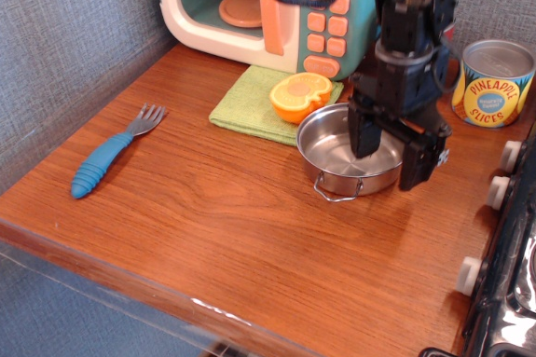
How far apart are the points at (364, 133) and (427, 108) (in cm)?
6.6
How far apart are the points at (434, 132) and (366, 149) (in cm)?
9.3
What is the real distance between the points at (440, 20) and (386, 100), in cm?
7.0
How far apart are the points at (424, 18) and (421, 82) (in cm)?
5.3
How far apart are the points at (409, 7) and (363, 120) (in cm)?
11.3
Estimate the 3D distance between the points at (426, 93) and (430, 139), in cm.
3.7
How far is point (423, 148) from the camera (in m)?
0.41
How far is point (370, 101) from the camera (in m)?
0.46
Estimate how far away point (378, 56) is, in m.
0.39
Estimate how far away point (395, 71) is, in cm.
39.9
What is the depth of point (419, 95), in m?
0.42
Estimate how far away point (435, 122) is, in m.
0.41
